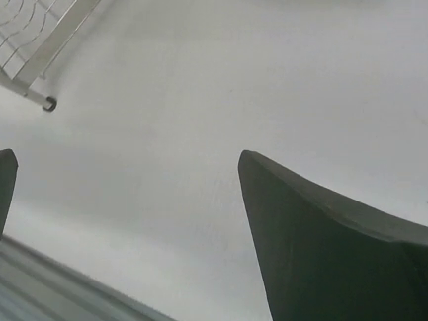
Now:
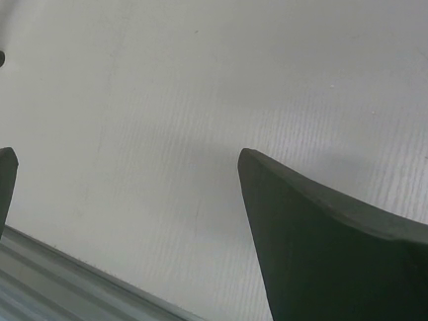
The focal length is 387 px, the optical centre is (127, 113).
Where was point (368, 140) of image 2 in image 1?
[377, 187]
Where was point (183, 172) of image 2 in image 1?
[214, 209]
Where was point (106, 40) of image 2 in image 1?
[151, 94]
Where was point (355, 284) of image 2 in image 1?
on the gripper
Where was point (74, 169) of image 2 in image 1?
[113, 204]
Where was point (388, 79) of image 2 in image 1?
[393, 137]
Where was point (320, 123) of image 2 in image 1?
[336, 172]
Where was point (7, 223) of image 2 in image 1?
[43, 253]
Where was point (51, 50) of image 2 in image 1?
[100, 100]
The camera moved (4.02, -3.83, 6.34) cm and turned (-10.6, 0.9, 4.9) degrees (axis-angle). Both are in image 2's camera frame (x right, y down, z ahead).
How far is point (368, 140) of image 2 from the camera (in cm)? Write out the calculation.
In image 1: (377, 187)
Lens distortion: small
Corrected for the turn = (377, 187) rotated by (10.6, -0.9, -4.9) degrees = (368, 93)
Disparity in y = 93 - 140 = -47 px
Pixels from centre = 93 - 113 = -20 px
Depth = (focal length × move down - pixels from centre × move ahead) / disparity = (387 × (-3.83) - (-20) × 6.34) / (-47) = (-1482.21 - (-126.8)) / (-47) = -1355.41 / (-47) = 28.8 cm
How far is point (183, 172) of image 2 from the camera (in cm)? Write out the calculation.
In image 1: (214, 209)
Lens distortion: small
Corrected for the turn = (214, 209) rotated by (10.6, -0.9, -4.9) degrees = (210, 128)
Disparity in y = 128 - 172 = -44 px
Pixels from centre = 128 - 113 = 15 px
Depth = (focal length × move down - pixels from centre × move ahead) / disparity = (387 × (-3.83) - 15 × 6.34) / (-44) = (-1482.21 - 95.1) / (-44) = -1577.31 / (-44) = 35.8 cm
